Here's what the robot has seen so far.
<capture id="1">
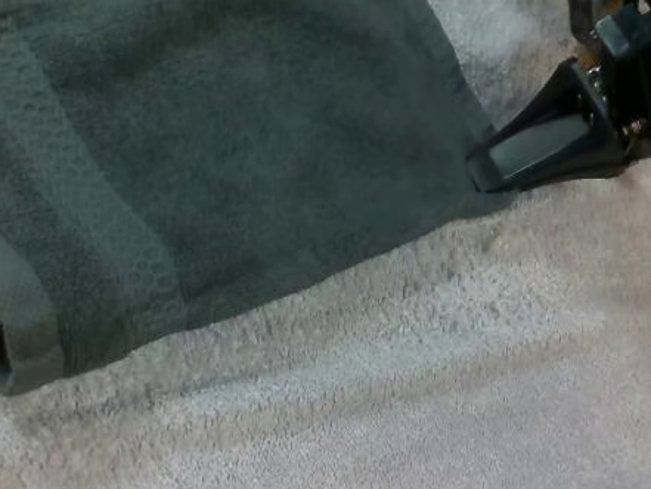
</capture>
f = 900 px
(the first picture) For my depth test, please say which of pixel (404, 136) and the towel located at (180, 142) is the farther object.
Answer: pixel (404, 136)
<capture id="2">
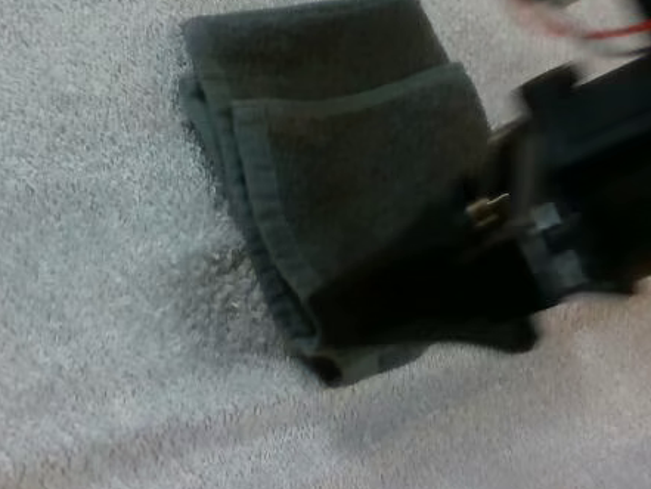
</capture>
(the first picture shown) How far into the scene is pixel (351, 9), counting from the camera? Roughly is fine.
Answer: 16in
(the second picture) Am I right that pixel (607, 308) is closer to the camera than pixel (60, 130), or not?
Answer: no
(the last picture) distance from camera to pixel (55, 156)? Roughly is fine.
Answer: 13in
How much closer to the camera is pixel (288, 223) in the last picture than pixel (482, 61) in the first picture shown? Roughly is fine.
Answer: 4in
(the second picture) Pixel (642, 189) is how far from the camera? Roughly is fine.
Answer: 10in
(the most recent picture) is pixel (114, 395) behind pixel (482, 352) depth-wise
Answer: no
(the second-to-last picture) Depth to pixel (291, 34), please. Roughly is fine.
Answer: 16in
